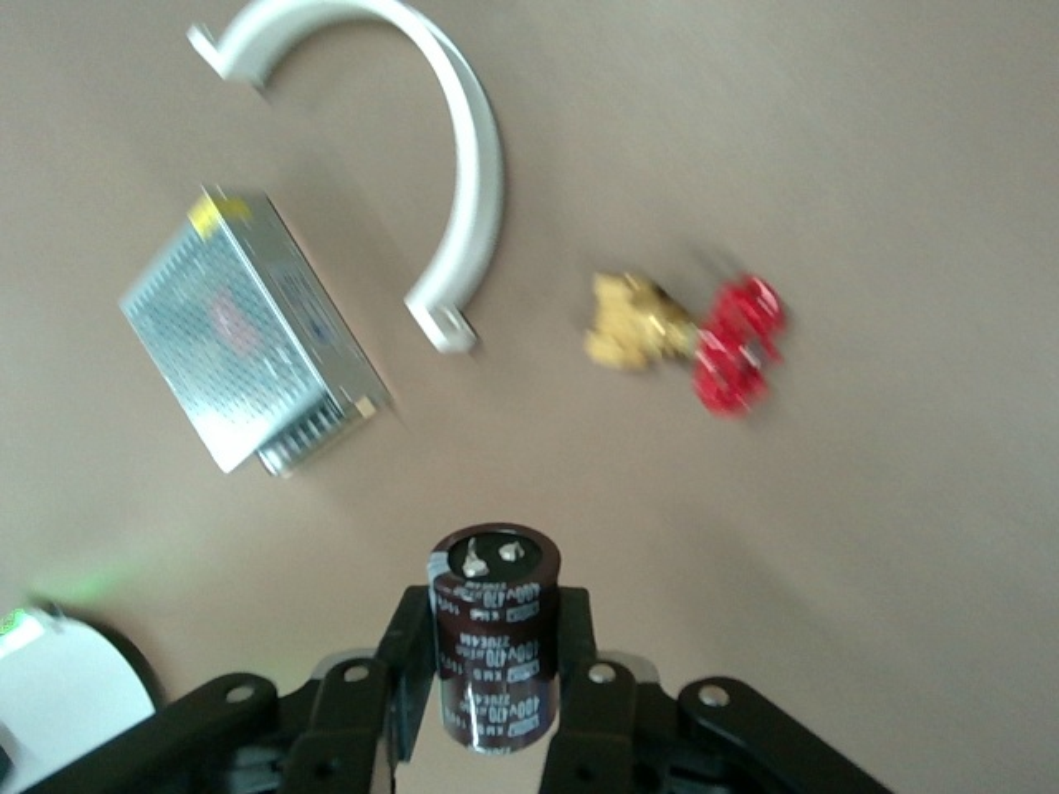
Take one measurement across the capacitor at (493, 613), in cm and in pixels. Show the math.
True span ≈ 5.3 cm
Opposite edges: (493, 523), (493, 753)
Span in the image = 753 - 523 = 230 px
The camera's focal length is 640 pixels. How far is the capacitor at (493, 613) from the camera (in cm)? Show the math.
Depth = focal length × true span / span in the image = 640 × 5.3 / 230 = 14.7 cm
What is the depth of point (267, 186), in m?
0.341
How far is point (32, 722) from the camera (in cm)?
44.5
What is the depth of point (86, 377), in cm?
44.1
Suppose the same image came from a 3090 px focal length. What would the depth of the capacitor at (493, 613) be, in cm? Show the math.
Depth = focal length × true span / span in the image = 3090 × 5.3 / 230 = 71.2 cm
